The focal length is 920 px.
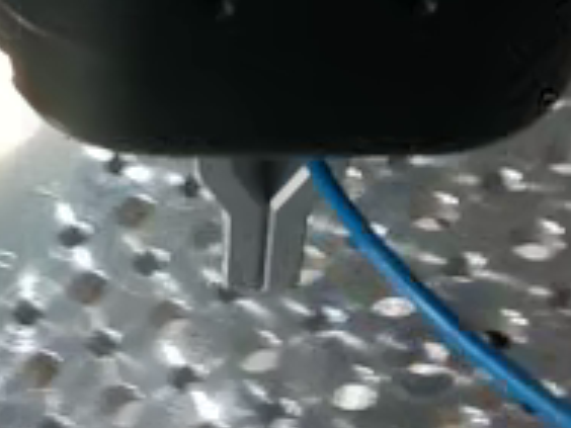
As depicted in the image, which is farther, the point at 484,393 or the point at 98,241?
the point at 98,241

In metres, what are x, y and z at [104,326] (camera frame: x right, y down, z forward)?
(-0.037, 0.023, 0.189)

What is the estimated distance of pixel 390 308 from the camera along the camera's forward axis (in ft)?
0.592

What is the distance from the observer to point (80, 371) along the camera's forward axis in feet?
0.604

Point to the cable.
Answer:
(508, 377)

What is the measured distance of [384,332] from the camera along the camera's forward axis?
17.9 centimetres

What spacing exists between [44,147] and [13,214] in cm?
1.9

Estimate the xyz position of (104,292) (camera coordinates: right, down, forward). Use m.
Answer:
(-0.038, 0.017, 0.192)

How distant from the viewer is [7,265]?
0.656 ft

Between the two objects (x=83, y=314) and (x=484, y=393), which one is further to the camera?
(x=83, y=314)

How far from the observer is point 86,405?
18.0 cm

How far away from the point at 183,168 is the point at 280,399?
0.058 meters

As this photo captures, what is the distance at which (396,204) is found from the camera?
0.192m

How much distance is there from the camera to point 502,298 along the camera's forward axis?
0.178 meters

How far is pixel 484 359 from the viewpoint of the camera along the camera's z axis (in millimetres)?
168

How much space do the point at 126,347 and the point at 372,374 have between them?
1.96 inches

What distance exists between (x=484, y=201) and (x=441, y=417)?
4.5 centimetres
